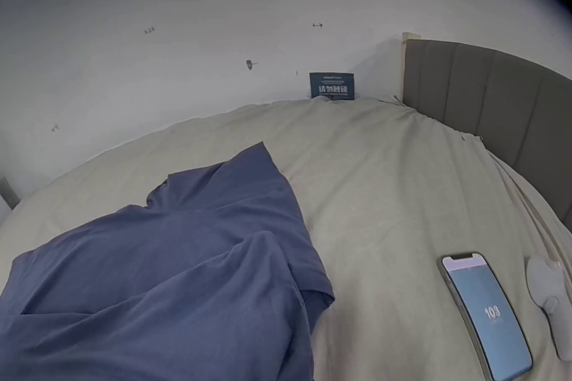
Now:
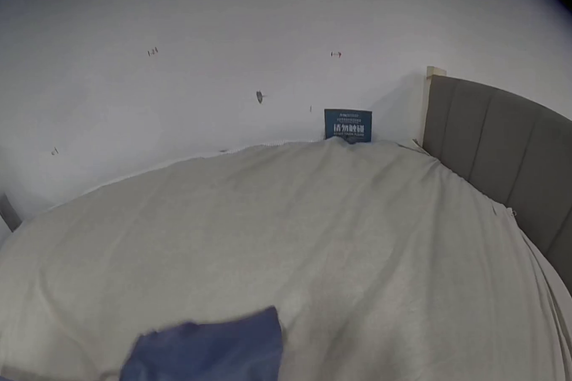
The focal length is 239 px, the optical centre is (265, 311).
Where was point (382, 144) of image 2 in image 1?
[364, 99]
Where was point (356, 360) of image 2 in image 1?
[338, 211]
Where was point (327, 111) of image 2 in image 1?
[312, 75]
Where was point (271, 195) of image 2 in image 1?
[262, 131]
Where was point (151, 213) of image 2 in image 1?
[156, 155]
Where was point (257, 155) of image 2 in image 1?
[249, 110]
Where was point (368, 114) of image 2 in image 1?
[350, 76]
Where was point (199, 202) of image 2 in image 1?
[199, 141]
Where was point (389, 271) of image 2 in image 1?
[363, 164]
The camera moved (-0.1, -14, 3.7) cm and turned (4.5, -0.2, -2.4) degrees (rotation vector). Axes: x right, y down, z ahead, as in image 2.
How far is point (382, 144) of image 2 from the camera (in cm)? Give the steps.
Same point in image 1: (364, 99)
Lens distortion: too large to triangulate
Depth ≈ 60.2 cm
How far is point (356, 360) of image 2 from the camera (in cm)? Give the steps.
Same point in image 1: (338, 211)
Lens distortion: too large to triangulate
Depth ≈ 22.3 cm
